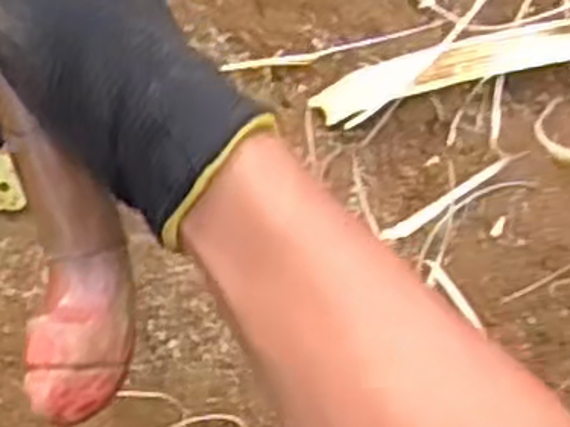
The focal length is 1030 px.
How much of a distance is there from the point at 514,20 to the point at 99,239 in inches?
11.87

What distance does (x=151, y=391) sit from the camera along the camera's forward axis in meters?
0.541

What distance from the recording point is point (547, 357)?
559 millimetres

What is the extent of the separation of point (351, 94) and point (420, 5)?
0.064 metres

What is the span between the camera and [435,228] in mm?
551

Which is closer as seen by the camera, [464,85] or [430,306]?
[430,306]

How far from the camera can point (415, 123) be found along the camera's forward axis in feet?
1.830

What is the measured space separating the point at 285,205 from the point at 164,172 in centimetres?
3.8

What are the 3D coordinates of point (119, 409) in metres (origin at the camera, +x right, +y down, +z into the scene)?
(-0.088, 0.104, 0.541)

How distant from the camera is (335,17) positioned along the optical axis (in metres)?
0.561

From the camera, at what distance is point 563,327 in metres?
0.558

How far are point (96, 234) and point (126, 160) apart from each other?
0.053 m

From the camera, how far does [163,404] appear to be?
1.768ft

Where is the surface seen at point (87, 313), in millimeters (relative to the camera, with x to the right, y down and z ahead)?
(-70, 35, 362)

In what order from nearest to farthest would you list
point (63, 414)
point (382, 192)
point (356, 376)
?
point (356, 376)
point (63, 414)
point (382, 192)

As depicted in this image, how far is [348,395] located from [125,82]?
0.115 meters

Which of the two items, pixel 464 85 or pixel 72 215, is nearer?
pixel 72 215

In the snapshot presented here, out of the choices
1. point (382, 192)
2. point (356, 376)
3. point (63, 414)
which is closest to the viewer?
point (356, 376)

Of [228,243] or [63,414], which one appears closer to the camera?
[228,243]

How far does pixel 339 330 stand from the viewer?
11.72 inches

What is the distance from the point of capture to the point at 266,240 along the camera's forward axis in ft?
1.012

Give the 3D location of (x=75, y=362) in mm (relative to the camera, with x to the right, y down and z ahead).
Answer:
(-73, 51, 354)

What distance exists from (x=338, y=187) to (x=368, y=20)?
0.302ft
